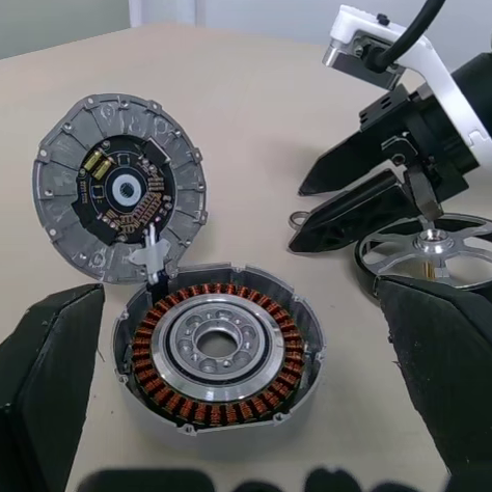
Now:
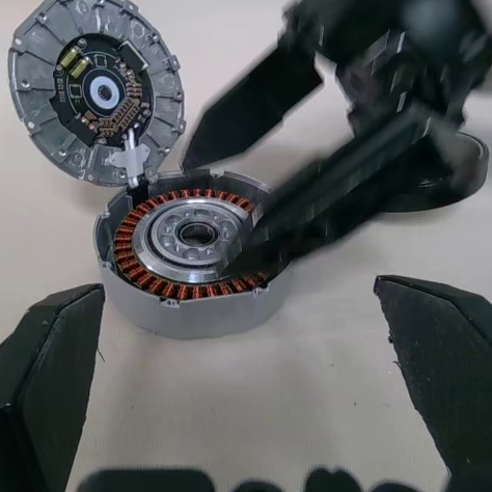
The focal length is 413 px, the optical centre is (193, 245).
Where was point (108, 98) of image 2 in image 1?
[130, 194]
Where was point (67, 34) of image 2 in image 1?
[92, 139]
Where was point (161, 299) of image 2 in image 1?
[178, 425]
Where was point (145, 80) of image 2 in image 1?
[168, 174]
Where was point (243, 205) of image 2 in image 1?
[264, 304]
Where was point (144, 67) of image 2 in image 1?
[167, 161]
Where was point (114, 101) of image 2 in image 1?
[136, 197]
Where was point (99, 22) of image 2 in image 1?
[122, 123]
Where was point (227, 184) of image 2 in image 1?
[249, 278]
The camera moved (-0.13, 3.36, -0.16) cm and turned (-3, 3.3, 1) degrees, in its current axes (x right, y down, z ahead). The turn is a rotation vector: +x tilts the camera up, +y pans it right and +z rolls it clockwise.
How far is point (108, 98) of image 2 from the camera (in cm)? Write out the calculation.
Match in image 1: (130, 194)
Lens distortion: small
Corrected for the turn = (130, 194) rotated by (3, -3.3, -1) degrees = (104, 173)
Disparity in y = 173 - 98 = 75 px
Pixels from centre = 173 - 245 = -72 px
Depth = (focal length * move down - pixels from centre * move ahead) / disparity = (413 * 3.36 - (-72) * (-0.16)) / 75 = (1387.68 - 11.52) / 75 = 1376.16 / 75 = 18.3 cm
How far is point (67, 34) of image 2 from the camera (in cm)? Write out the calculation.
Match in image 1: (92, 139)
Lens distortion: small
Corrected for the turn = (92, 139) rotated by (3, -3.3, -1) degrees = (63, 116)
Disparity in y = 116 - 34 = 82 px
Pixels from centre = 116 - 245 = -129 px
Depth = (focal length * move down - pixels from centre * move ahead) / disparity = (413 * 3.36 - (-129) * (-0.16)) / 82 = (1387.68 - 20.64) / 82 = 1367.04 / 82 = 16.7 cm
